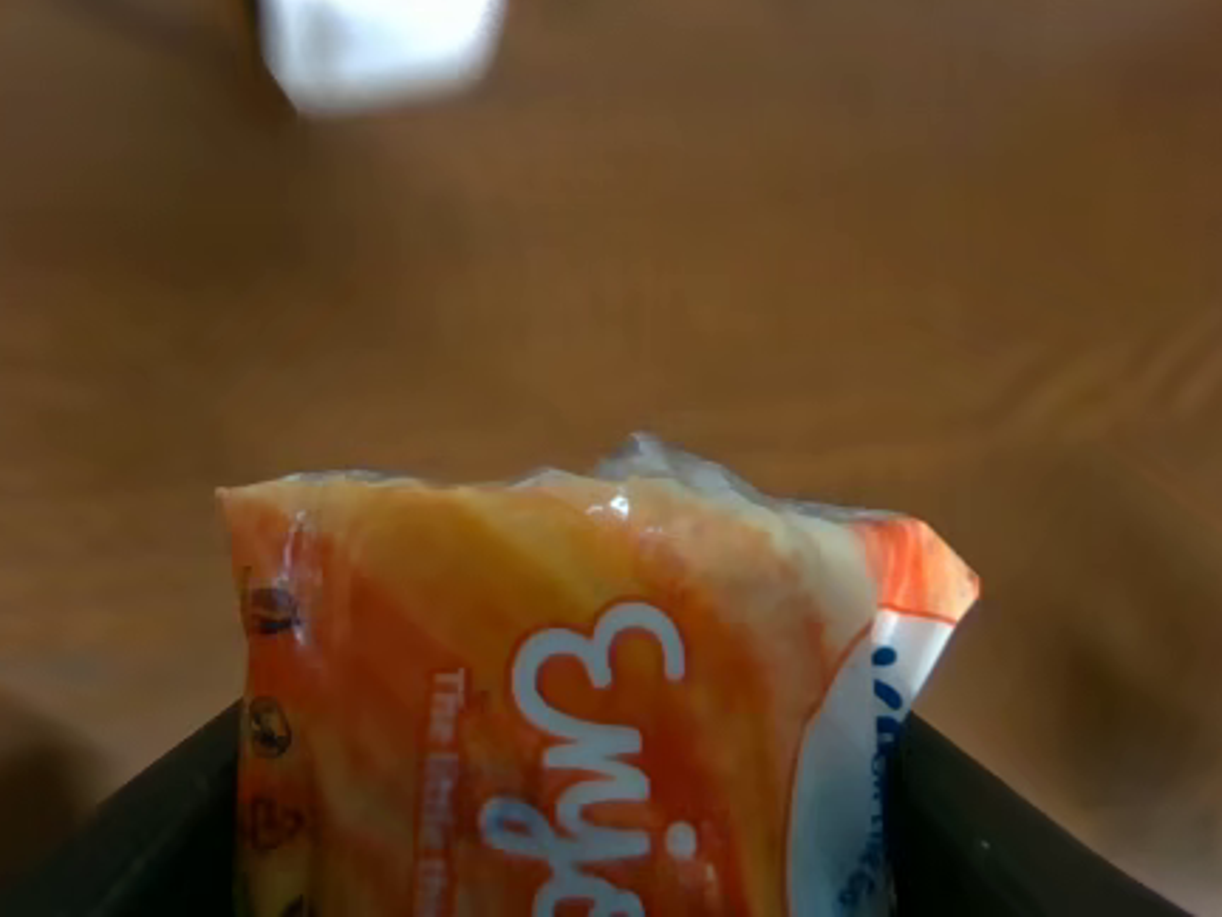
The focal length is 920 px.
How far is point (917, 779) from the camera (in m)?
0.071
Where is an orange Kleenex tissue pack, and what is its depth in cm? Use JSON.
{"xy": [589, 666], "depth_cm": 6.9}
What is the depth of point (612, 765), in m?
0.068
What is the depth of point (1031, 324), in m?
0.468
